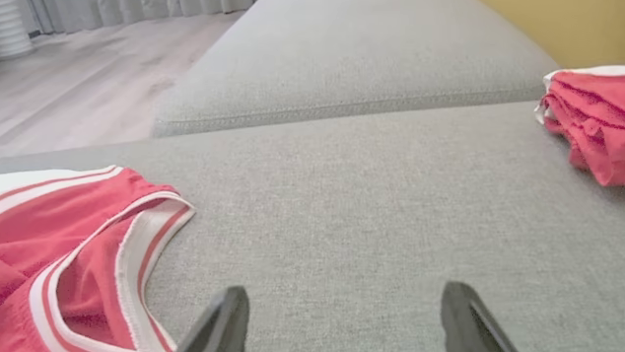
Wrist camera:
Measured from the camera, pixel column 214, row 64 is 769 mm away.
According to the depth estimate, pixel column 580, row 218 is 246 mm from the camera.
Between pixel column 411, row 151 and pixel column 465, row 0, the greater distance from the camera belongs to pixel column 465, row 0.
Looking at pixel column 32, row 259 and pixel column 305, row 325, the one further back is pixel column 32, row 259.
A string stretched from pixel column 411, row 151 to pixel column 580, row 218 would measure 126 mm.
